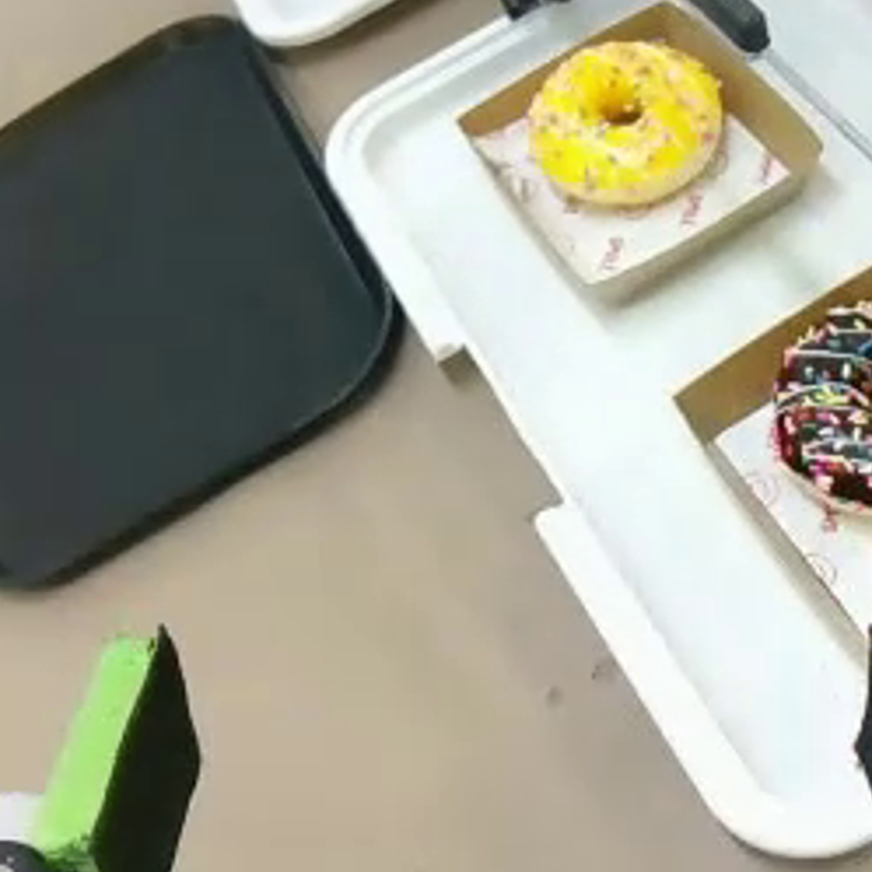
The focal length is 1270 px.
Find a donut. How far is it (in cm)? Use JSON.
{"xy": [625, 124], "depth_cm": 63.3}
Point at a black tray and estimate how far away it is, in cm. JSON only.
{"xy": [152, 302], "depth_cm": 65.7}
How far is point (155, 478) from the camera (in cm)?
58.6
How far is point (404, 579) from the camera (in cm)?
52.6
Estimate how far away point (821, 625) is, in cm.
46.6
